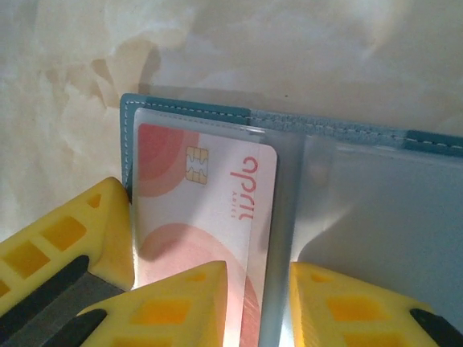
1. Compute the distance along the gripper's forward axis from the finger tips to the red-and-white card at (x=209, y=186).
About 2.1cm.
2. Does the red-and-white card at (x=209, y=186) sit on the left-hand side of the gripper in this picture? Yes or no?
Yes.
